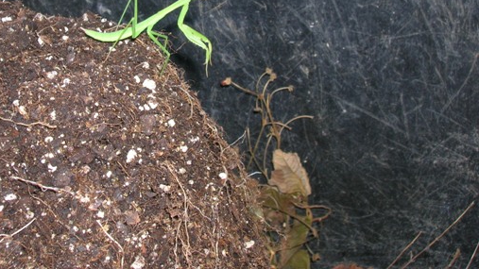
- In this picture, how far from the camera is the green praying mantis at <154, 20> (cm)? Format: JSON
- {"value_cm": 61.4}
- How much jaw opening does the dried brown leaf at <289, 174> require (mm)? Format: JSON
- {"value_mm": 22}
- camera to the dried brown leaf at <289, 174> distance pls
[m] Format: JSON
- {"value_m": 0.677}
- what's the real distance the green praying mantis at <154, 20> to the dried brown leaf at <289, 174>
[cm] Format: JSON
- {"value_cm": 13.9}
